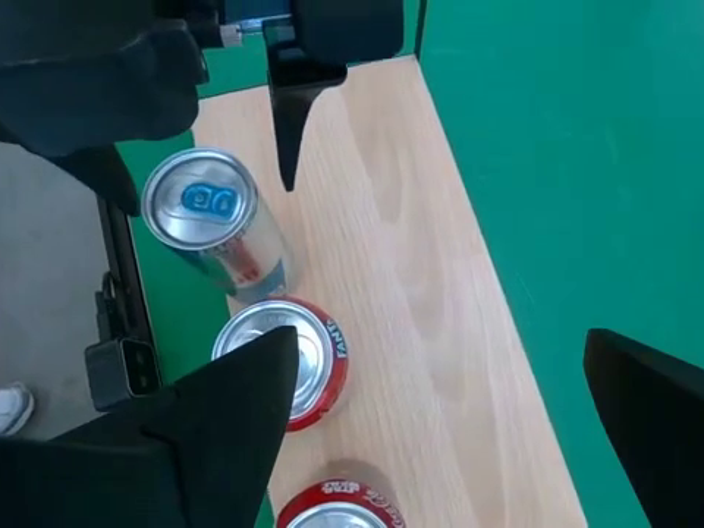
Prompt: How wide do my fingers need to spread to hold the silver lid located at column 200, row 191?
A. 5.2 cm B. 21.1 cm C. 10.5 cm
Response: A. 5.2 cm

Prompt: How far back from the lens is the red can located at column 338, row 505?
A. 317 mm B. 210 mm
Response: B. 210 mm

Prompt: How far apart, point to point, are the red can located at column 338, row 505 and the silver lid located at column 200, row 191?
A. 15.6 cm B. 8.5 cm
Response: A. 15.6 cm

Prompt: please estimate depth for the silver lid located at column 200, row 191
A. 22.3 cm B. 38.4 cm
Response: A. 22.3 cm

